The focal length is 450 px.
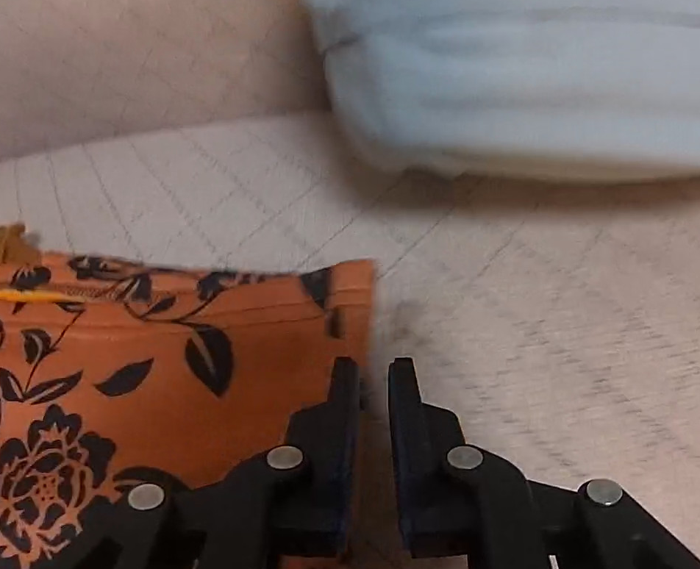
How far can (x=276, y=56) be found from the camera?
28.6 centimetres

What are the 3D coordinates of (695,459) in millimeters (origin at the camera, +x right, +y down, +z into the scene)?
(144, 79, 141)

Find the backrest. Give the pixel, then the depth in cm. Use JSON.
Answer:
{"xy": [125, 11], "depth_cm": 26.2}

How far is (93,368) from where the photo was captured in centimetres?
16.3

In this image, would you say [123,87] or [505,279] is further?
[123,87]

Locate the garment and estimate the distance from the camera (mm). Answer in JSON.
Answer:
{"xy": [66, 378], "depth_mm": 159}

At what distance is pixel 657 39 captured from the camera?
0.445ft

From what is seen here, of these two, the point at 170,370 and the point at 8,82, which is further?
the point at 8,82

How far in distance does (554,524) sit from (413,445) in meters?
0.033

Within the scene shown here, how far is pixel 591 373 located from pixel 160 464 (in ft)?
0.565

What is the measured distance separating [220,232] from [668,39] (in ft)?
0.798

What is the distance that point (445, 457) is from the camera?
80 mm

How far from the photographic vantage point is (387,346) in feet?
0.636

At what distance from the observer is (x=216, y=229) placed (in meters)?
0.247

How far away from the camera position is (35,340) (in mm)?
173

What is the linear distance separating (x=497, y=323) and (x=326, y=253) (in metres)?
0.090

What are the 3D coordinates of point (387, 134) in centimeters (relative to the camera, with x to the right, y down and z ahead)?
(1.5, -6.1, 17.8)

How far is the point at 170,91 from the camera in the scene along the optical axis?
0.308 metres

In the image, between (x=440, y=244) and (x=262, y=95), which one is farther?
(x=262, y=95)
